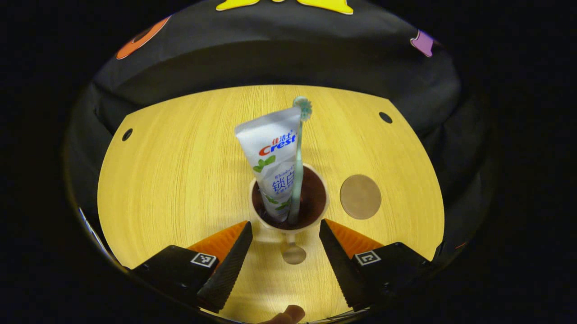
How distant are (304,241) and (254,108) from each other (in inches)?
13.33

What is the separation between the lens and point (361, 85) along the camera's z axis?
0.400 m

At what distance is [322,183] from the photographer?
15.5 cm

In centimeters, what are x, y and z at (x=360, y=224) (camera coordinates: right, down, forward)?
(13.4, 12.3, 21.8)

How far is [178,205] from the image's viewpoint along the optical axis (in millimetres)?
195

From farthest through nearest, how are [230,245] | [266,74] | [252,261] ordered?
[266,74] → [252,261] → [230,245]

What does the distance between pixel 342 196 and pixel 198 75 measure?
1.652 feet

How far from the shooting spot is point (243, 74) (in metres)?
0.329

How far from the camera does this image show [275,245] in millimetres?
191

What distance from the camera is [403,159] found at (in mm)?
306

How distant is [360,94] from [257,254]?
0.612 m

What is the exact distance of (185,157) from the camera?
0.241m

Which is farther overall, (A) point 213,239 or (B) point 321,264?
(B) point 321,264

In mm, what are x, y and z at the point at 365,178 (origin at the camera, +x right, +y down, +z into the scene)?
(161, 31, 263)

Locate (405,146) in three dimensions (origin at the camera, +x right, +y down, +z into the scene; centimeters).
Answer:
(37.1, -6.4, 33.3)

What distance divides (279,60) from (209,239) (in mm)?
452

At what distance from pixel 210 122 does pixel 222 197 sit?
0.664 feet

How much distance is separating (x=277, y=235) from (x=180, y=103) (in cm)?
48.6

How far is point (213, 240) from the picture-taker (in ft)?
0.307

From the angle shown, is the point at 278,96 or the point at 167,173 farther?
the point at 278,96

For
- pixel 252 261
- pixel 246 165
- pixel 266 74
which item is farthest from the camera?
pixel 266 74

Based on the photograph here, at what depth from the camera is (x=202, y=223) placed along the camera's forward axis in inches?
7.44

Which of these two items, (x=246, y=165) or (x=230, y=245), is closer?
(x=230, y=245)
